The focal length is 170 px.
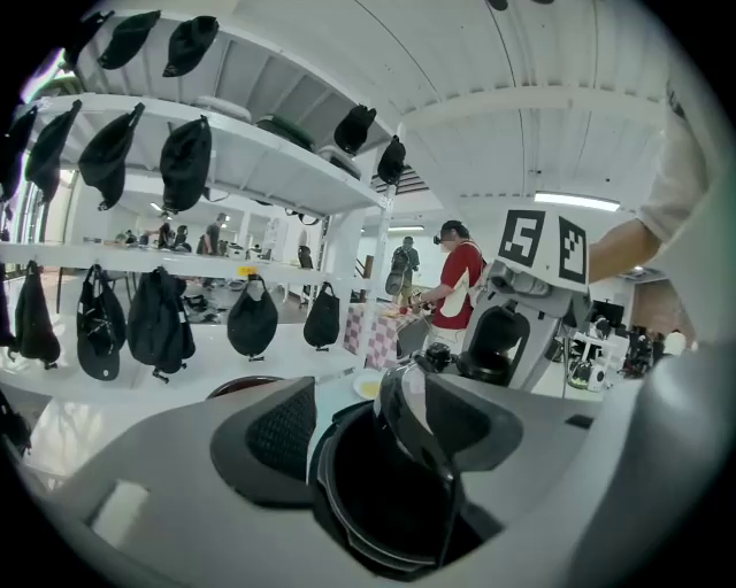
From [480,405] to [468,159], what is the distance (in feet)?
9.469

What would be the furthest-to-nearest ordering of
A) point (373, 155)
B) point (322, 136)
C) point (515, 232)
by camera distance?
point (373, 155)
point (322, 136)
point (515, 232)

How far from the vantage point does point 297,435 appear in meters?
0.064

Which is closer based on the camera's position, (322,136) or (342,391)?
(342,391)

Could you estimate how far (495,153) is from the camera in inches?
60.48

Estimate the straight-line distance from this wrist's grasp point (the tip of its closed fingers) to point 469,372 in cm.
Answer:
13.3

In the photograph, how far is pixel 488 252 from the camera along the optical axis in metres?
3.515

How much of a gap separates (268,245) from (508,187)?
536.8 centimetres

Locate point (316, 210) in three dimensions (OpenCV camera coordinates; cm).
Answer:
(-36.9, -57.5, 111.9)

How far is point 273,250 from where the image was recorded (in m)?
4.096

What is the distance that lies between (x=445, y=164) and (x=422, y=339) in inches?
97.67

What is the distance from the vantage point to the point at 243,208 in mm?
4012

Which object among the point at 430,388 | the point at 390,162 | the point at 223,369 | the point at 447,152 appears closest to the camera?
the point at 430,388

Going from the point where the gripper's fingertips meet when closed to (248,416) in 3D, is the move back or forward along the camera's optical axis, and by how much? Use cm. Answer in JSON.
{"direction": "back", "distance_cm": 6.4}

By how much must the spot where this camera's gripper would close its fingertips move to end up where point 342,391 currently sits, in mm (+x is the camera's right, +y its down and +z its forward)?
(-102, 282, 431)

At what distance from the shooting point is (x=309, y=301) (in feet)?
4.145

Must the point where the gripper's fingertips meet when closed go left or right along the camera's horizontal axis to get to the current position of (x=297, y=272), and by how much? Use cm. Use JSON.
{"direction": "left", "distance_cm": 25.5}

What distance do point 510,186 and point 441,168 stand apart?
1.165 meters

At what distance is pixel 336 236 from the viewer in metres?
1.179

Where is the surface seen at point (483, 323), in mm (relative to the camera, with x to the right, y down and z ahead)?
(143, 39, 195)

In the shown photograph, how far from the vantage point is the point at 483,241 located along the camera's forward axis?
3.584 metres

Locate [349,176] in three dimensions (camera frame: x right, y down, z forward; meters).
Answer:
(-0.084, -0.476, 0.627)

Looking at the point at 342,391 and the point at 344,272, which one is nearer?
the point at 342,391

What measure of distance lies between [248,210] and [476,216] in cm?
592.7

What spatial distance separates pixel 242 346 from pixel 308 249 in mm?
2401

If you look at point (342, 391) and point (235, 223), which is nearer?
point (342, 391)

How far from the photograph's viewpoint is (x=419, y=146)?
1.784 m
